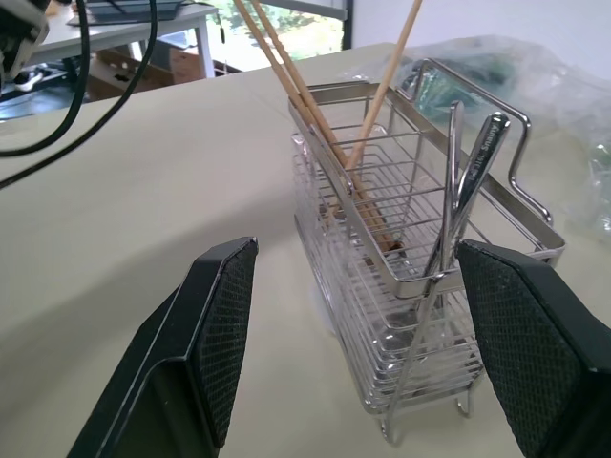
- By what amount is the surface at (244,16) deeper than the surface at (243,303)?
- 17.4 centimeters
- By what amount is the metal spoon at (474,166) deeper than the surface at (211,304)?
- 10.0 centimeters
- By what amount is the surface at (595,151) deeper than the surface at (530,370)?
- 31.3 centimeters
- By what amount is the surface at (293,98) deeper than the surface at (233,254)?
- 19.2 centimeters
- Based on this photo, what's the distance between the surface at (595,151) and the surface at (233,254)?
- 44.2 centimeters
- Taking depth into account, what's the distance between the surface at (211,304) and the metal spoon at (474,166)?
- 14.2 centimeters
